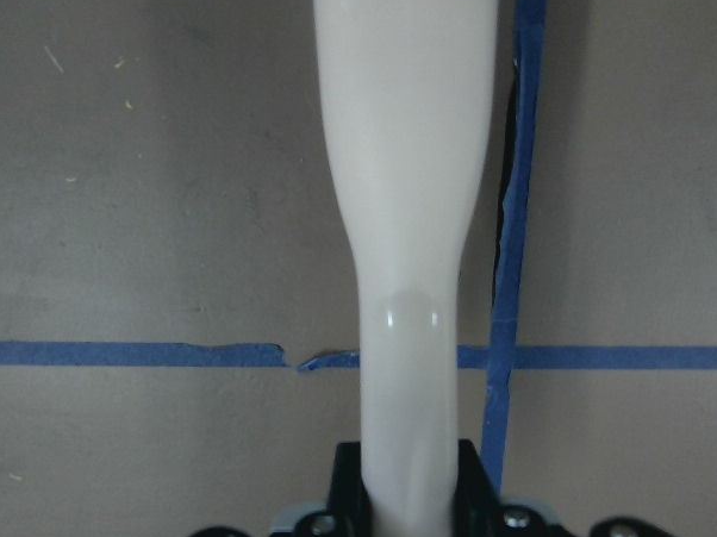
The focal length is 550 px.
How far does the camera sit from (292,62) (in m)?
0.184

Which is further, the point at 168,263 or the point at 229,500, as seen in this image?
the point at 229,500

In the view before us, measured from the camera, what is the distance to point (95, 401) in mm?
219

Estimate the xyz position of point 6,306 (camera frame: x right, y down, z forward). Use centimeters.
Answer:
(-13.2, 1.4, 20.8)

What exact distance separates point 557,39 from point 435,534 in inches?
6.02

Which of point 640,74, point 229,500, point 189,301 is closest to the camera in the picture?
point 640,74

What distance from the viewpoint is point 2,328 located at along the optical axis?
210mm

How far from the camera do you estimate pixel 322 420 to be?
221mm

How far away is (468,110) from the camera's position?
120 mm

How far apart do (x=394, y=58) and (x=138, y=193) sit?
0.118m

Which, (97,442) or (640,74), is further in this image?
(97,442)

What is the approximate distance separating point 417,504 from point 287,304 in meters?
0.101

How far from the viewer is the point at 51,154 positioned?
19.2 cm

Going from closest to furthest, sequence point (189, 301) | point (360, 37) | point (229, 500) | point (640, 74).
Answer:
point (360, 37) < point (640, 74) < point (189, 301) < point (229, 500)

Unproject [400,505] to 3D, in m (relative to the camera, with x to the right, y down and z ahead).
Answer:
(0.009, 0.053, 0.123)

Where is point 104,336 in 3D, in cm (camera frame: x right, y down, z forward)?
(-9.7, 2.6, 21.1)

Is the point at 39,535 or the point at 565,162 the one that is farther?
the point at 39,535

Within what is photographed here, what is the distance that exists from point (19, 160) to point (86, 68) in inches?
1.60

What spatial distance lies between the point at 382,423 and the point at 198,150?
0.118 metres

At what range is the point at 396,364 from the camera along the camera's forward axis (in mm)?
124

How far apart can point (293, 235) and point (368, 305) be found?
7.9 cm

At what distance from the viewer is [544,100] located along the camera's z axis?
0.185 meters

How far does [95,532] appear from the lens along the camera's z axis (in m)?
0.236
